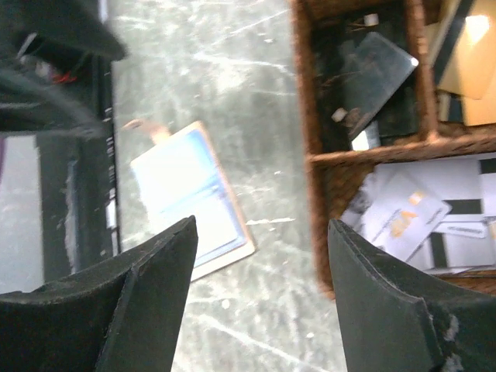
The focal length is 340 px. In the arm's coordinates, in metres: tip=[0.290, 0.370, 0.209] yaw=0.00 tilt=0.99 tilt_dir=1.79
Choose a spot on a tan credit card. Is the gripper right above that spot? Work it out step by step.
Tan credit card: at (476, 27)
Going straight down, the gripper lands at: (312, 221)
Offset right in the image ~ 0.133 m
Offset up in the image ~ 0.169 m
Image right, in the arm's axes = (cos(yaw), sin(yaw)) = (cos(0.00), sin(0.00)) = (1.000, 0.000)
Image up, in the arm's axes = (-sin(yaw), cos(yaw)) = (0.000, 1.000)
Move = offset right * image right + offset up * image up = 0.133 * (1.000, 0.000) + 0.169 * (0.000, 1.000) = (0.133, 0.169) m
Target = tip + move = (0.290, 0.370) + (0.133, 0.169) = (0.423, 0.539) m
Length of the move = sqrt(0.133**2 + 0.169**2) = 0.215 m
Lined up (within 0.02 m)? 0.215 >= 0.02, so no
